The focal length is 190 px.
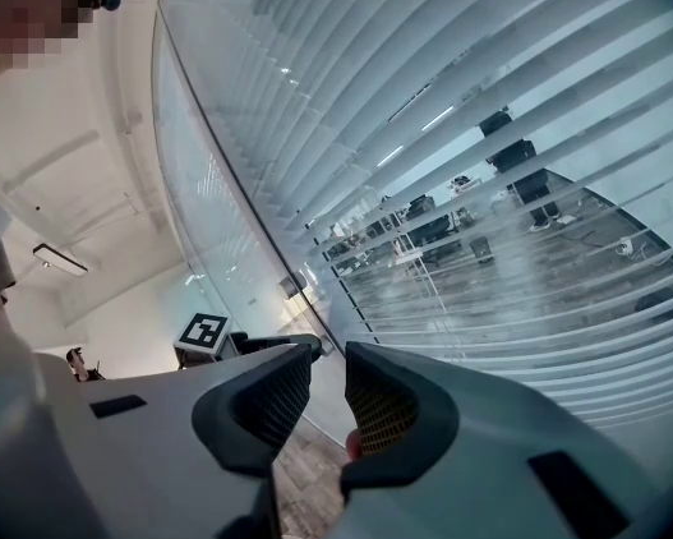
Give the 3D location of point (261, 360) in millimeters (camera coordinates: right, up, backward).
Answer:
(-34, -42, -81)

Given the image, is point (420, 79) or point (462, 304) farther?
point (462, 304)

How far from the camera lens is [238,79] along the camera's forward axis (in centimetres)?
17.1

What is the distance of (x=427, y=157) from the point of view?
111mm

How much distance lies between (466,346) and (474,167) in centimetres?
15.6

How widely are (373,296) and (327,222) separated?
0.097m

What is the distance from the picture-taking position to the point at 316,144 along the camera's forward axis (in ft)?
0.530

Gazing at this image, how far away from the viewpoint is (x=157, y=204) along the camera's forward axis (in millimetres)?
1305

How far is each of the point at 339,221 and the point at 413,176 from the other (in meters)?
0.088

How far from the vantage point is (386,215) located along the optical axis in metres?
0.155

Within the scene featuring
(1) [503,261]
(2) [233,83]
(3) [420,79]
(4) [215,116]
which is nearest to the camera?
(3) [420,79]

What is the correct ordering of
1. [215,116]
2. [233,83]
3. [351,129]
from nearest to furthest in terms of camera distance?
1. [351,129]
2. [233,83]
3. [215,116]

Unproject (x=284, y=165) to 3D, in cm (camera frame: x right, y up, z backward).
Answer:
(-6.1, 12.1, -20.2)

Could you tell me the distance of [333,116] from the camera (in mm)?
135

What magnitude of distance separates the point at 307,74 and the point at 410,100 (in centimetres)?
10.3

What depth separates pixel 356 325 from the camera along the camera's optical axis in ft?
0.851

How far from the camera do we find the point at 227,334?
0.740 ft

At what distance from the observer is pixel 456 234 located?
12.5 centimetres

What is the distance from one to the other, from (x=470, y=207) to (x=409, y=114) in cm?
7.5

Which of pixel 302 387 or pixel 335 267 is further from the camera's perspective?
pixel 335 267

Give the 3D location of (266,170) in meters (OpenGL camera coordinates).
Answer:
(-0.093, 0.131, -0.227)

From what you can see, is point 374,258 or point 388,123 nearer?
point 388,123

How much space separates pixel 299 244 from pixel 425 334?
0.613 feet
